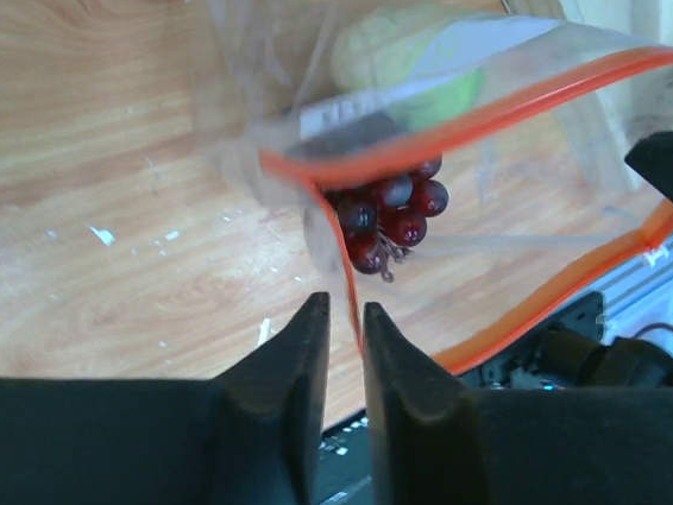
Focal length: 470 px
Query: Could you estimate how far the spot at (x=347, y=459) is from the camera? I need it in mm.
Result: 434 millimeters.
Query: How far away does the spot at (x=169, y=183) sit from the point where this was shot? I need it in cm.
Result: 30.6 centimeters.
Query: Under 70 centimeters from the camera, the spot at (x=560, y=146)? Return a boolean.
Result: True
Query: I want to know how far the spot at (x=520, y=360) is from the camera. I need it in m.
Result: 0.507 meters.
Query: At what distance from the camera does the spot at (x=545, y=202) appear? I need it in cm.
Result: 47.8 centimeters.
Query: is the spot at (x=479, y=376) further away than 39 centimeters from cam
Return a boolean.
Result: True
